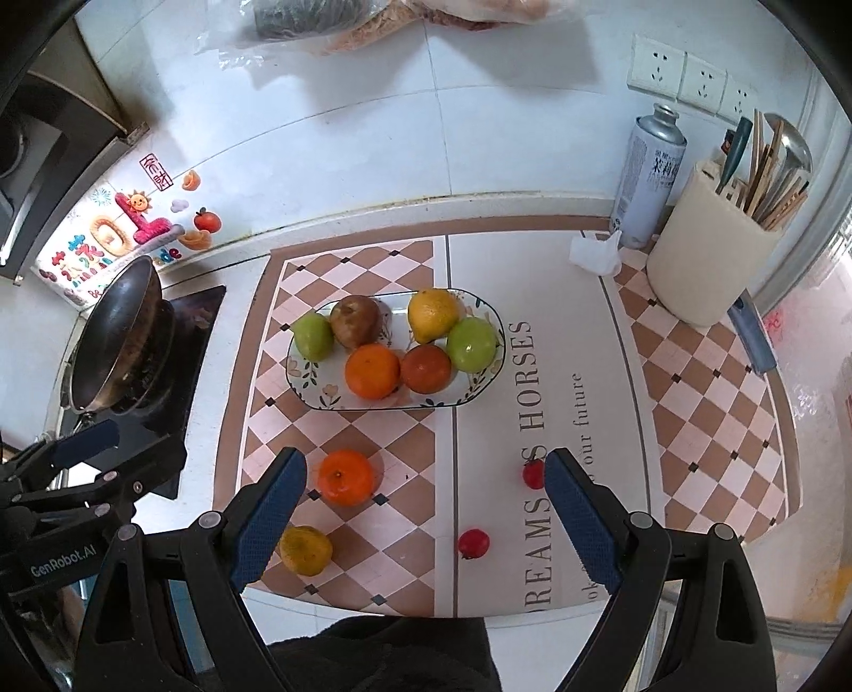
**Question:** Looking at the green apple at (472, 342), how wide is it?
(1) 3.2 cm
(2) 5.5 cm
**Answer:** 2

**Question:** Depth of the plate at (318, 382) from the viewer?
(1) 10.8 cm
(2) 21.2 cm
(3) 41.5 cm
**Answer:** 3

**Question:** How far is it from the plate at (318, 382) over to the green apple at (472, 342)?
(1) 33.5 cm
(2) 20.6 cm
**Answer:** 2

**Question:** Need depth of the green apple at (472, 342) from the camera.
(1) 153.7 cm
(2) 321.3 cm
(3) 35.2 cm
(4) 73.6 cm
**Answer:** 3

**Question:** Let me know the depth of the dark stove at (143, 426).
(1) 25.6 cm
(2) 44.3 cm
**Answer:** 2

